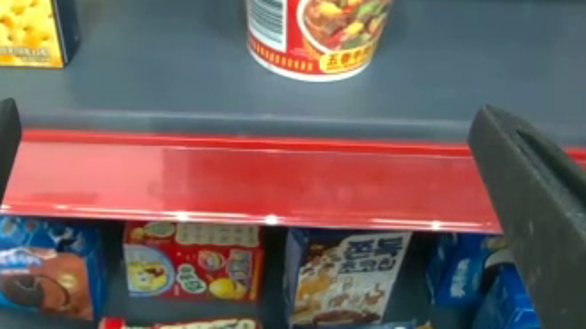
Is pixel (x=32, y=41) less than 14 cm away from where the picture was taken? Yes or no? no
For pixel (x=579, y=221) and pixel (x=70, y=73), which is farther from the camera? pixel (x=70, y=73)
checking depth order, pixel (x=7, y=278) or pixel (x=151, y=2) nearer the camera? pixel (x=151, y=2)
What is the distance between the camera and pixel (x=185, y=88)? about 24.5 cm
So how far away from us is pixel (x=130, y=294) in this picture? about 57.7 cm
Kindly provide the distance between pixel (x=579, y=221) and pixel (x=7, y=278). about 54.4 cm
